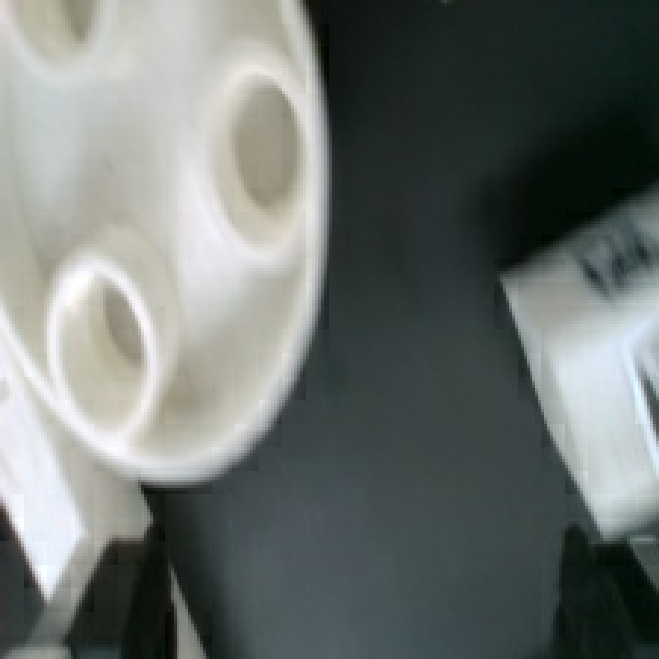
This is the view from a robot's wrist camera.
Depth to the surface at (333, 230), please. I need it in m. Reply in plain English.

The z-distance from the camera to the surface at (333, 230) is 0.160 m.

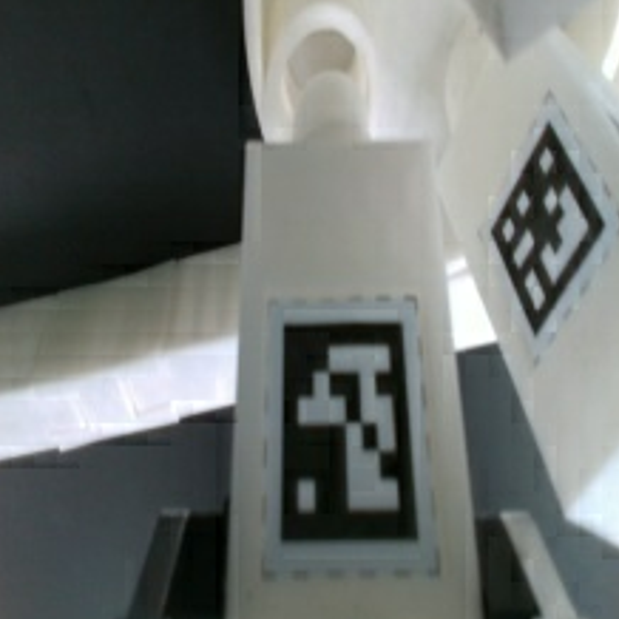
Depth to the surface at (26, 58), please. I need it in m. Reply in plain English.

The z-distance from the camera to the surface at (26, 58) is 0.148 m.

